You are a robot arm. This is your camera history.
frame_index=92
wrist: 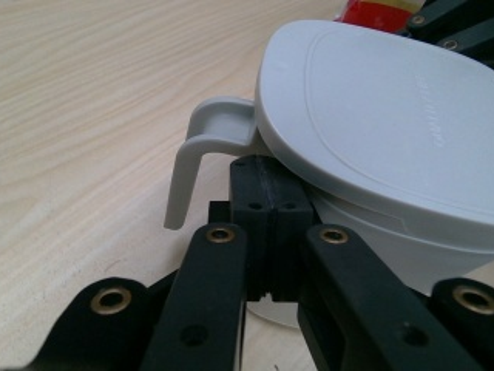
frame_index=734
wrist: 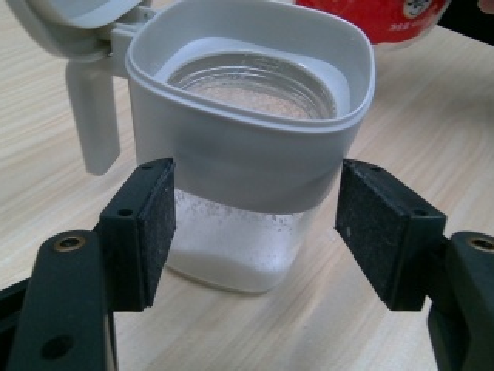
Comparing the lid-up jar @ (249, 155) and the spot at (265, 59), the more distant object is the spot at (265, 59).
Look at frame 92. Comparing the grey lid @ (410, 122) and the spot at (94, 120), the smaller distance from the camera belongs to the grey lid @ (410, 122).
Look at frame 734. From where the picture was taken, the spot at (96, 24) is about 11 cm away.
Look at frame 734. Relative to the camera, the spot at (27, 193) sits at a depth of 18 cm.
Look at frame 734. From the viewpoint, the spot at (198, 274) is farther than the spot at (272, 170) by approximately 6 cm.
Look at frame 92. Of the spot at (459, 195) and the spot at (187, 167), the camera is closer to the spot at (459, 195).
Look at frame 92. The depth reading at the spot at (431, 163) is 8 cm.
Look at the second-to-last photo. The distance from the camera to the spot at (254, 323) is 16 cm.
